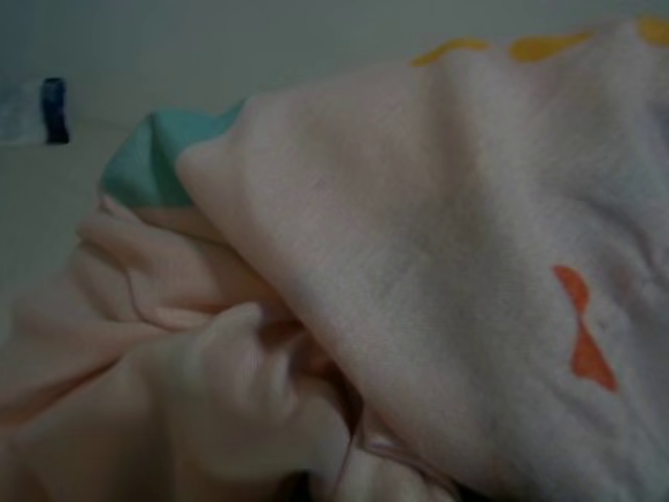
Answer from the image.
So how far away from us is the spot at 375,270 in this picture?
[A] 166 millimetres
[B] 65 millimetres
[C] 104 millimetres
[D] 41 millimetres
[B]

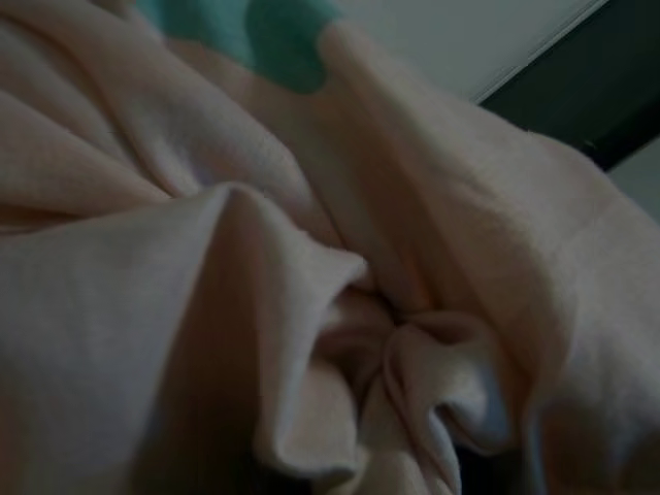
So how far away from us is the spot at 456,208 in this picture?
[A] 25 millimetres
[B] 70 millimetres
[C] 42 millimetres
[B]

